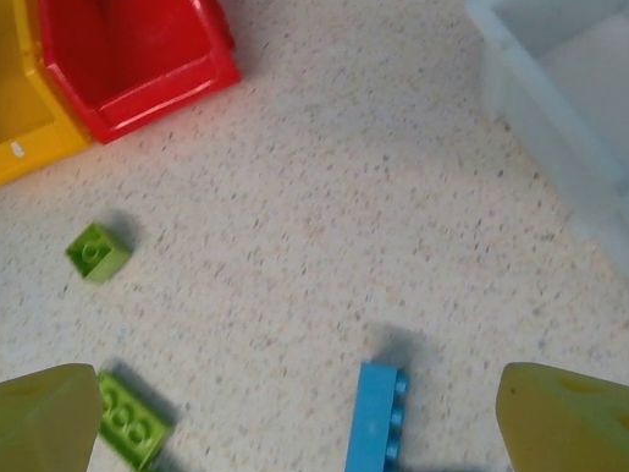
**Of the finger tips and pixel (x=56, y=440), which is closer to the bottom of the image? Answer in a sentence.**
Pixel (x=56, y=440) is nearer the bottom of the image than the finger tips.

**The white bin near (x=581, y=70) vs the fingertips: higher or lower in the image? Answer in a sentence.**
The white bin near (x=581, y=70) is higher in the image.

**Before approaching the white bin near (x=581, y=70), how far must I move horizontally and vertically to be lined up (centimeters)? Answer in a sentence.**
Move 18.2 centimetres to the right and 1.8 centimetres up to align with the white bin near (x=581, y=70).

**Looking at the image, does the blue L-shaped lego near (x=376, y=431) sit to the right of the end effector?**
Yep

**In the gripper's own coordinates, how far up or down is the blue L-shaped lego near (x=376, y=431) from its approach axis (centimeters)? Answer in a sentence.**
The TCP, moving up or down in the gripper's frame to center on the blue L-shaped lego near (x=376, y=431), needs to go 13.6 centimetres down.

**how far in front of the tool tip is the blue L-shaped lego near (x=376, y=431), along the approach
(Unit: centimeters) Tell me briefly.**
Close to 9.9 centimetres.

